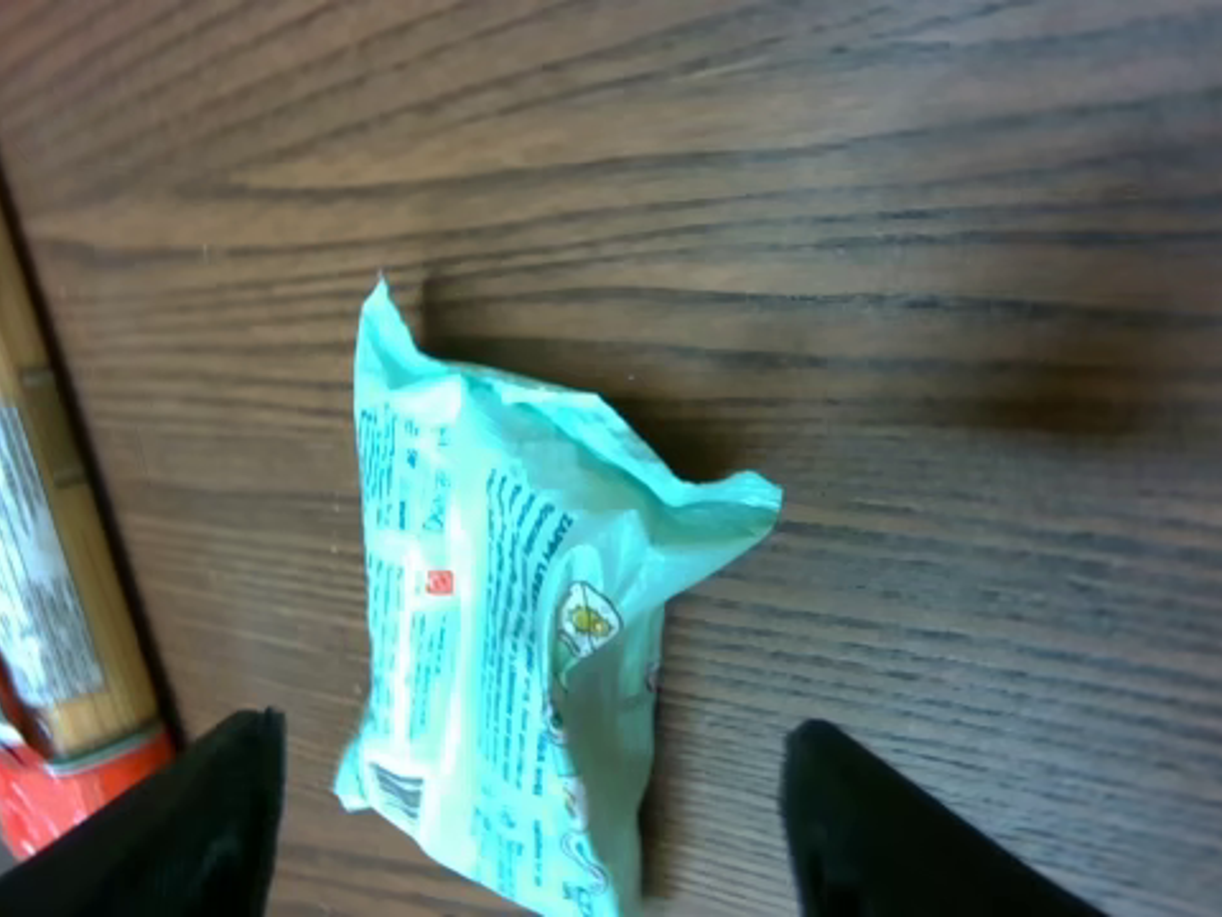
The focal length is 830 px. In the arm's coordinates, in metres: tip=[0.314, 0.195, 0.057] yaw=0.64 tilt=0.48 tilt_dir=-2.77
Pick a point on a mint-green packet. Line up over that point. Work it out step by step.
Mint-green packet: pixel (538, 531)
Where the gripper would land: (629, 636)
Gap right in the image ≈ -0.016 m
Gap up in the image ≈ 0.014 m
Image right, in the arm's axes = (cos(yaw), sin(yaw)) = (cos(0.64), sin(0.64)) = (0.802, 0.597)
Image up, in the arm's axes = (-sin(yaw), cos(yaw)) = (-0.597, 0.802)
Move = gap right × image right + gap up × image up = -0.016 × (0.802, 0.597) + 0.014 × (-0.597, 0.802) = (-0.021, 0.002) m
Goal = tip + move = (0.314, 0.195) + (-0.021, 0.002) = (0.293, 0.197) m
Distance to move = √((-0.021)² + 0.002²) = 0.021 m
Already lined up (within 0.02 m)? 0.021 ≥ 0.02, so no
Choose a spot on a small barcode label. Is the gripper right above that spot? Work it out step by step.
Small barcode label: pixel (398, 788)
Where the gripper would land: (629, 636)
Gap right in the image ≈ -0.054 m
Gap up in the image ≈ -0.057 m
Image right, in the arm's axes = (cos(yaw), sin(yaw)) = (cos(0.64), sin(0.64)) = (0.802, 0.597)
Image up, in the arm's axes = (-sin(yaw), cos(yaw)) = (-0.597, 0.802)
Move = gap right × image right + gap up × image up = -0.054 × (0.802, 0.597) + (-0.057) × (-0.597, 0.802) = (-0.009, -0.078) m
Goal = tip + move = (0.314, 0.195) + (-0.009, -0.078) = (0.305, 0.117) m
Distance to move = √((-0.009)² + (-0.078)²) = 0.079 m
Lined up (within 0.02 m)? 0.079 ≥ 0.02, so no
